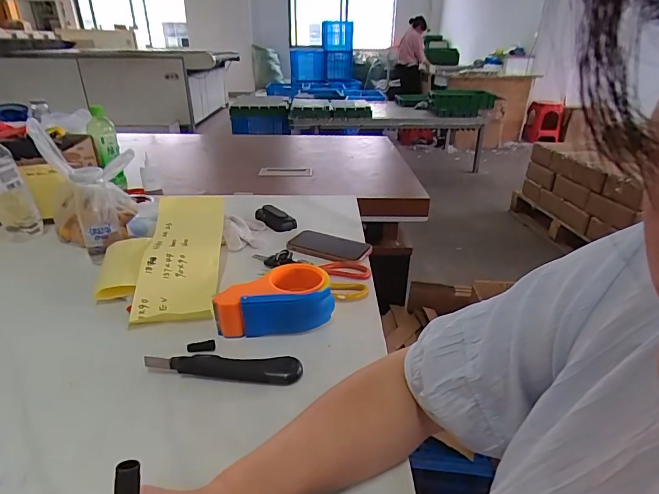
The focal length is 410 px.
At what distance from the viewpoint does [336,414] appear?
0.362 metres

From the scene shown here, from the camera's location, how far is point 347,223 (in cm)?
106.7

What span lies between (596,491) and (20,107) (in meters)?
1.753

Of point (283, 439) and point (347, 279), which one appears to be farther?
point (347, 279)

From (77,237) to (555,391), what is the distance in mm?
820

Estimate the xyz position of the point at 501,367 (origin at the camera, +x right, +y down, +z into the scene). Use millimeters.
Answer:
(134, 94, 321)

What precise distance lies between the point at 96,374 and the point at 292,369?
23.1cm

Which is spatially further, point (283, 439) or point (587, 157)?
point (587, 157)

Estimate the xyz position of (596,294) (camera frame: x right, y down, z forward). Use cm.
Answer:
(16.9, 3.0, 26.0)

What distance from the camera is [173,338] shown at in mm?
542

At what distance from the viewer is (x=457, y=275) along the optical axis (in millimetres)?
2418

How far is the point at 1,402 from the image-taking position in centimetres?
45.5

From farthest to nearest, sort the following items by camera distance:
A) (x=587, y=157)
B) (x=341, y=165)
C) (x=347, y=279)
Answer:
(x=587, y=157)
(x=341, y=165)
(x=347, y=279)

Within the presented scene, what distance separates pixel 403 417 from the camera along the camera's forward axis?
37.7 centimetres

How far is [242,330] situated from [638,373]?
0.431m

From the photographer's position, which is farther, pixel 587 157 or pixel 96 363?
pixel 587 157

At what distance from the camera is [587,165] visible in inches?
90.51

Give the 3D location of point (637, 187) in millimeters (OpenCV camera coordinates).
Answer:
(1553, -298, 2071)

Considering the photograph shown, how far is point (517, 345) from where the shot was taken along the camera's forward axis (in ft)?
0.985

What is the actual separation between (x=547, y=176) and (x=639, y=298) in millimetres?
2665

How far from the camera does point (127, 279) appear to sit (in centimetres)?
60.8

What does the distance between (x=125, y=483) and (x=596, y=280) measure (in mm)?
318

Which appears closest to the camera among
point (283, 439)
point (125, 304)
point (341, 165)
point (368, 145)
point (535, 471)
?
point (535, 471)
